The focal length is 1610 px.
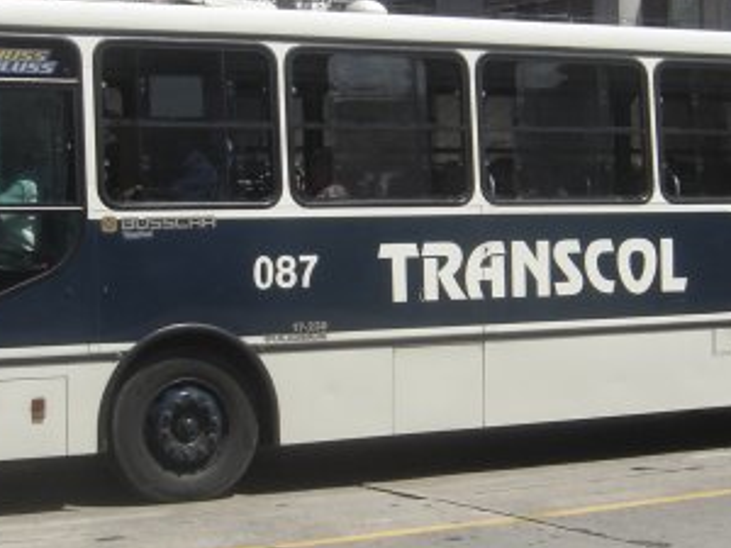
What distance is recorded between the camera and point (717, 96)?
11.8 m

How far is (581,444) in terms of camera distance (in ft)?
42.0

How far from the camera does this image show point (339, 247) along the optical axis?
33.7 ft

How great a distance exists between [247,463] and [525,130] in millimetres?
2961

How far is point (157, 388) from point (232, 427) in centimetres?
57

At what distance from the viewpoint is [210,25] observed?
9944 millimetres

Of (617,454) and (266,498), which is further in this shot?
(617,454)

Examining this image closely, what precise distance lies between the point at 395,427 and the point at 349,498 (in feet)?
1.78

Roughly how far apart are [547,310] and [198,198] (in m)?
2.61

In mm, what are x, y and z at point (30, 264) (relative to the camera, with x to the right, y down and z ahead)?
(-1931, -59, 9405)

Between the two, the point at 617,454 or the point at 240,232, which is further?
the point at 617,454

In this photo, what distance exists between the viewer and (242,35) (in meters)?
10.0

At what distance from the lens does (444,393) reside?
1062 centimetres

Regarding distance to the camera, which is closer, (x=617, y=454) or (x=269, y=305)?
(x=269, y=305)

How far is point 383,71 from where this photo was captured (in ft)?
34.6

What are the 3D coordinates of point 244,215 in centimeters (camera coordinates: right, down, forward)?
(-74, -36, 999)

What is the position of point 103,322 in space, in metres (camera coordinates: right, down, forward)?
(-1.54, 0.28, 9.58)

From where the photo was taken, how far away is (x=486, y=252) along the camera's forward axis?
1078cm

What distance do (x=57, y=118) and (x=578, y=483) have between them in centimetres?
416

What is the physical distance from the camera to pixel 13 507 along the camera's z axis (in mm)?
10042

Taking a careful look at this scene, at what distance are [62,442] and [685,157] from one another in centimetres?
496
